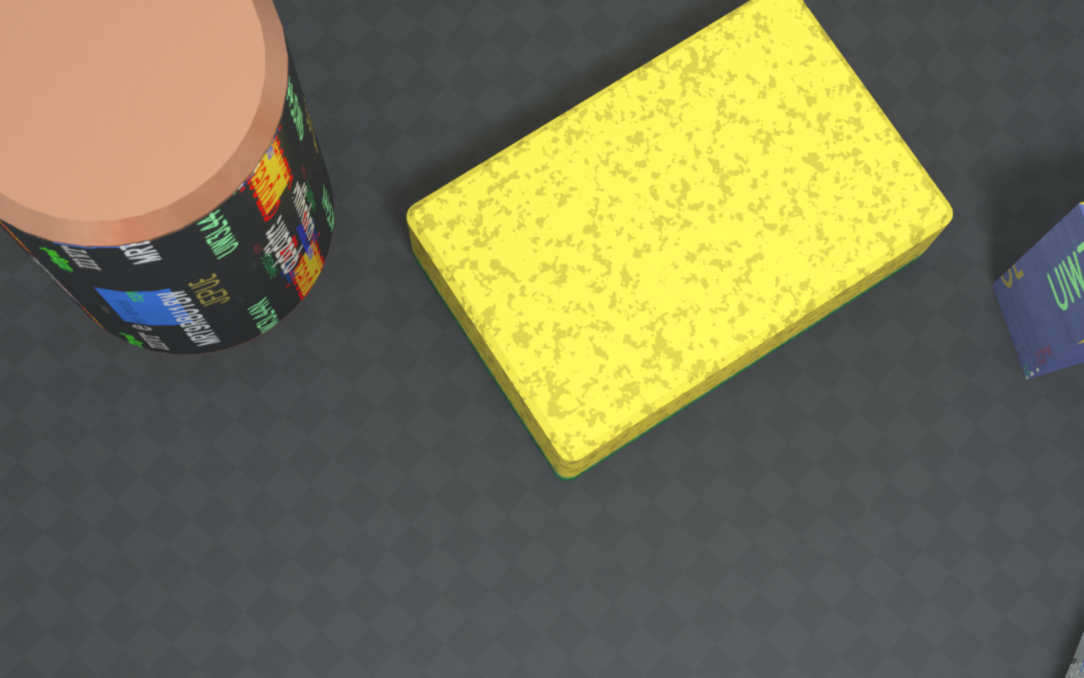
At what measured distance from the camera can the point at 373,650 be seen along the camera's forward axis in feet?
1.450

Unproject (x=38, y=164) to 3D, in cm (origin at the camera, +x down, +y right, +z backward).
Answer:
(-3.5, -10.1, -35.4)

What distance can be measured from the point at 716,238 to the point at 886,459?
77 millimetres

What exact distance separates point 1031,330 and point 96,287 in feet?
0.752

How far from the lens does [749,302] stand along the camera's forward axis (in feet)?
1.399

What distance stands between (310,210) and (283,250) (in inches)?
0.52

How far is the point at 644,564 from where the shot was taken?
448 millimetres

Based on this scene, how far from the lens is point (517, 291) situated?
42.6cm

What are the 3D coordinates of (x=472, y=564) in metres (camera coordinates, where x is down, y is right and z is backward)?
(0.057, -0.017, -0.447)

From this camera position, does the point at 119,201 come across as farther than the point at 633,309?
No

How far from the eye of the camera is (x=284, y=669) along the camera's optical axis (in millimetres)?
441

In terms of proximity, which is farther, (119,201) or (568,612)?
(568,612)

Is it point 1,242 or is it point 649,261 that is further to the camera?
point 1,242

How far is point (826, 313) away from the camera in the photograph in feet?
1.490

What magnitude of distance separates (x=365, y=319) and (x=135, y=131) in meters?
0.117

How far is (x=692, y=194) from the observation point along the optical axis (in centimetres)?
43.2

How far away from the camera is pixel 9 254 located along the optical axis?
0.463 meters
